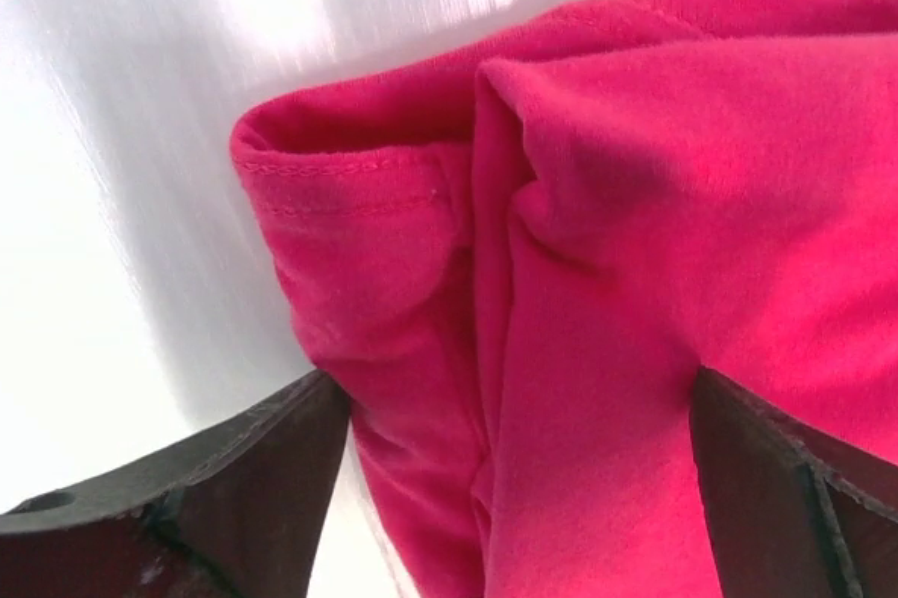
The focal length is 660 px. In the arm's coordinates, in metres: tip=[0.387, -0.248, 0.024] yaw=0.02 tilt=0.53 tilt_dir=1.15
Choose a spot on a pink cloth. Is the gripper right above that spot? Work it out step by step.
Pink cloth: pixel (759, 173)
Going straight down, the gripper lands at: (516, 378)
Offset right in the image ≈ 0.037 m
Offset up in the image ≈ 0.051 m
Image right, in the arm's axes = (cos(yaw), sin(yaw)) = (cos(0.02), sin(0.02)) = (1.000, 0.020)
Image up, in the arm's axes = (-sin(yaw), cos(yaw)) = (-0.020, 1.000)
Move = offset right × image right + offset up × image up = 0.037 × (1.000, 0.020) + 0.051 × (-0.020, 1.000) = (0.036, 0.052) m
Target = tip + move = (0.387, -0.248) + (0.036, 0.052) = (0.423, -0.196) m
Length of the move = √(0.036² + 0.052²) = 0.063 m
Lined up (within 0.02 m)? 0.063 ≥ 0.02, so no
